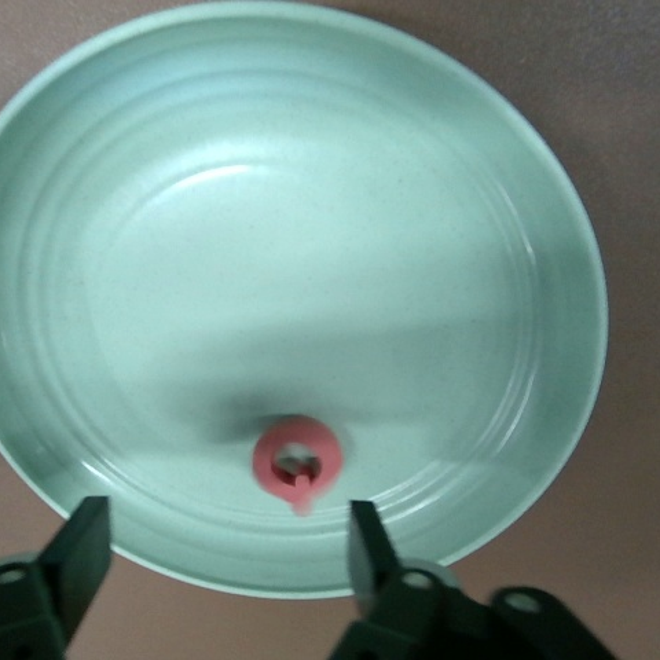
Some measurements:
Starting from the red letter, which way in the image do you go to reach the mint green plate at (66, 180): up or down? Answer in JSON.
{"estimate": "up"}
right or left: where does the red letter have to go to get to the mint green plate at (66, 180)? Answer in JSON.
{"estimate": "left"}
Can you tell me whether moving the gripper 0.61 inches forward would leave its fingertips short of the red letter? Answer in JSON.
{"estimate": true}
